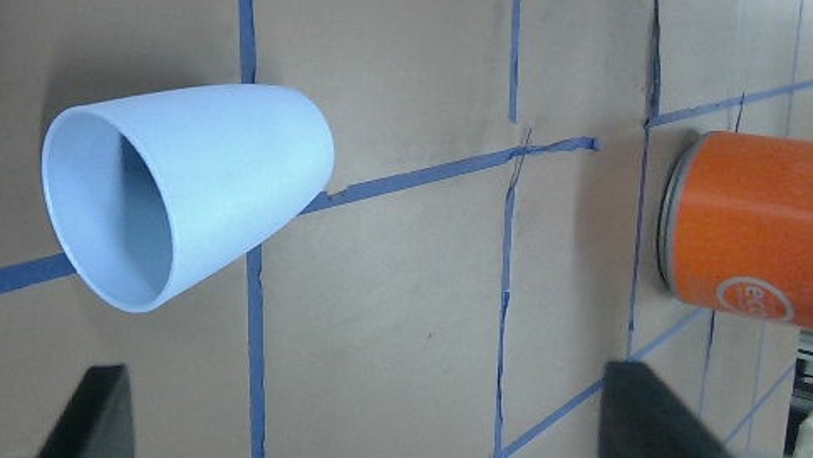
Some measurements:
Operator: What's the cup @ column 166, row 182's width? No need to be exact.
Robot: 71 mm
Operator: I'm curious how long the cup @ column 166, row 182 is. No need to be exact.
Robot: 122 mm
Operator: From this vantage point, how far off is the cup @ column 166, row 182? No need to be exact.
Robot: 262 mm
